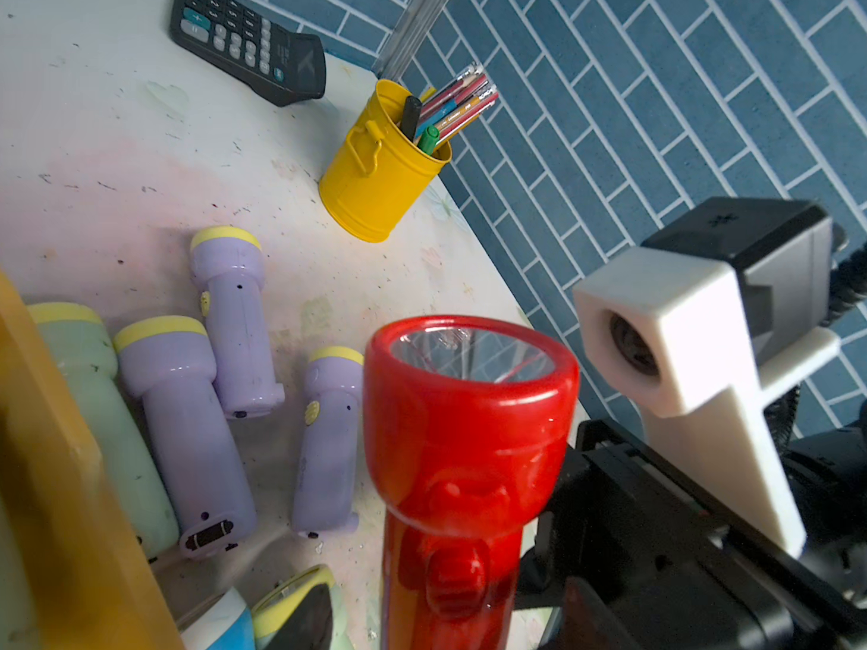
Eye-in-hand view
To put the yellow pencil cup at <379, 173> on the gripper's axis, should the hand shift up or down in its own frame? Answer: up
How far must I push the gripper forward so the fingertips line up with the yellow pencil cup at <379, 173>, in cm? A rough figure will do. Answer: 36 cm
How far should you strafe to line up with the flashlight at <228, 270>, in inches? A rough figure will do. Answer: 6 in to the left
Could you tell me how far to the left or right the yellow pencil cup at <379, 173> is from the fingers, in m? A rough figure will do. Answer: 0.07 m to the left
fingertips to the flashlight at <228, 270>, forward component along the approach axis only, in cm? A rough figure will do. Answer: 20 cm
